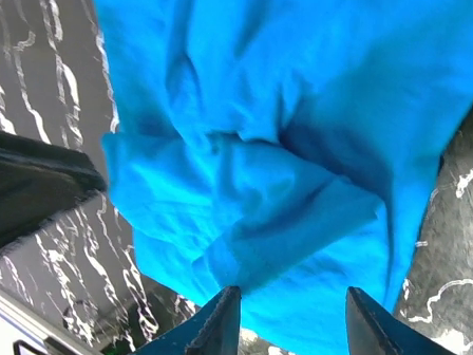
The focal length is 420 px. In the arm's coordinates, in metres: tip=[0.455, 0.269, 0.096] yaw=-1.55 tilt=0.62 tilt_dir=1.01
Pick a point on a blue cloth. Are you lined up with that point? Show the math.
Blue cloth: at (290, 111)
Where the gripper would land if it went straight down: (362, 220)
Offset right in the image ≈ -0.032 m
Offset up in the image ≈ 0.050 m
Image right, in the arm's axes = (cos(yaw), sin(yaw)) = (cos(-1.55), sin(-1.55)) = (0.021, -1.000)
Image up, in the arm's axes = (-sin(yaw), cos(yaw)) = (1.000, 0.021)
Move = offset right × image right + offset up × image up = -0.032 × (0.021, -1.000) + 0.050 × (1.000, 0.021) = (0.049, 0.033) m
Goal = tip + move = (0.455, 0.269) + (0.049, 0.033) = (0.504, 0.302) m
Distance to move = √(0.049² + 0.033²) = 0.059 m
Lined up (within 0.02 m)? 0.059 ≥ 0.02, so no
